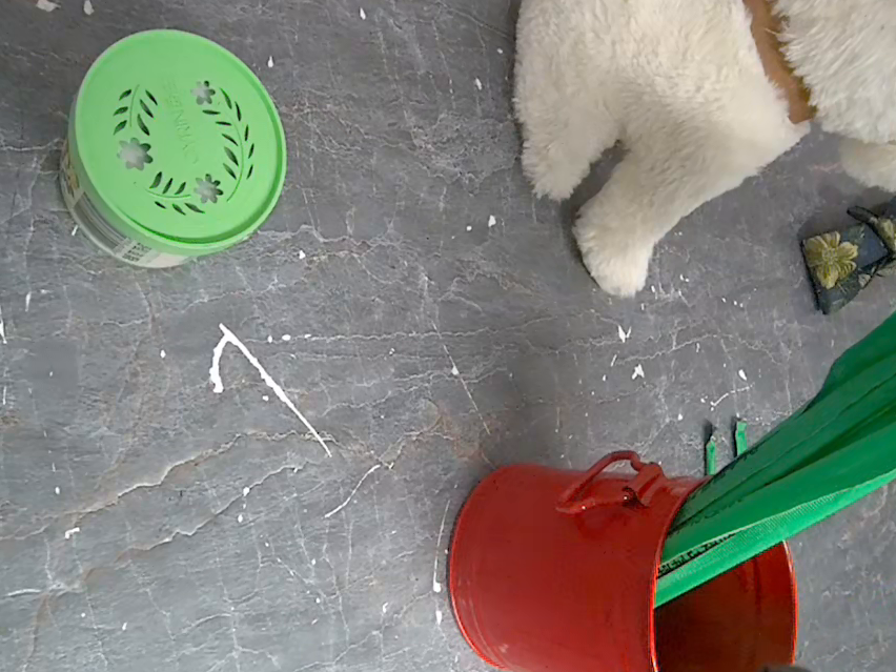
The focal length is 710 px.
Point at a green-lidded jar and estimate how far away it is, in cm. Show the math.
Location: (177, 136)
Endpoints: (70, 129), (284, 173)
Size in pixels = √((284 - 70)² + (173 - 129)²) = 218 px
Actual size ≈ 6.6 cm
Distance = focal length · actual size / size in pixels = 710 · 6.6 / 218 = 21.5 cm
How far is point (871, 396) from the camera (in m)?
0.200
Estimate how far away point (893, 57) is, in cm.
28.0
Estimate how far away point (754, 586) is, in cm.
29.5
